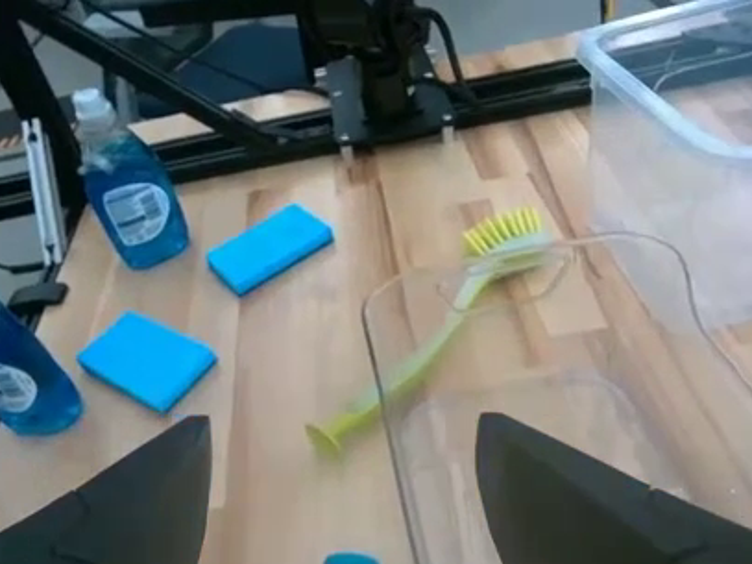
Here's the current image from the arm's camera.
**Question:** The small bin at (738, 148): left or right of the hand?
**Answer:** right

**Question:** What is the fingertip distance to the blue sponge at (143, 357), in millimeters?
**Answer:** 387mm

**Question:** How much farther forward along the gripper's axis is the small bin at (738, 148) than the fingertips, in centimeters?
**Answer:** 21.0cm

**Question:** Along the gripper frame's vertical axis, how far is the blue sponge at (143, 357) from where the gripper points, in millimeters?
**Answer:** down 127mm

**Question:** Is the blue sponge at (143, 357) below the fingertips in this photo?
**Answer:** no

